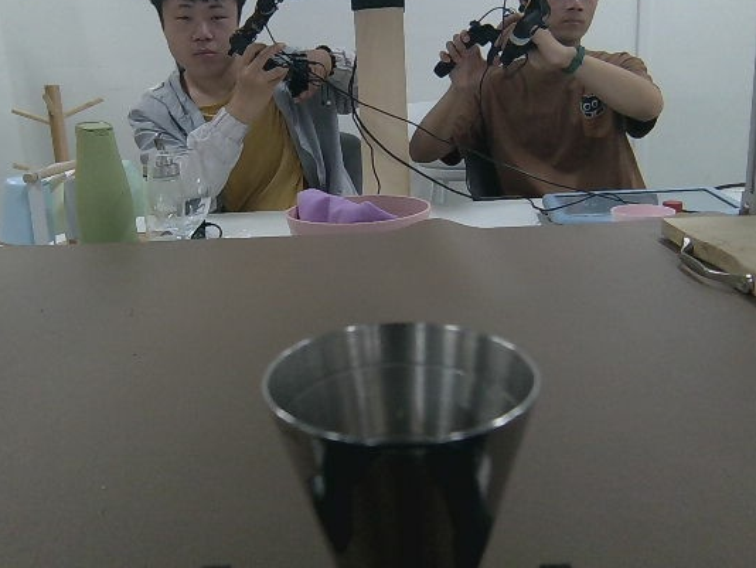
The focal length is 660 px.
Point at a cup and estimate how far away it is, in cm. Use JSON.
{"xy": [402, 415], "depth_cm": 13.6}
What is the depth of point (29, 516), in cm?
26.8
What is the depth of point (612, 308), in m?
0.458
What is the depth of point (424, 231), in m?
0.696
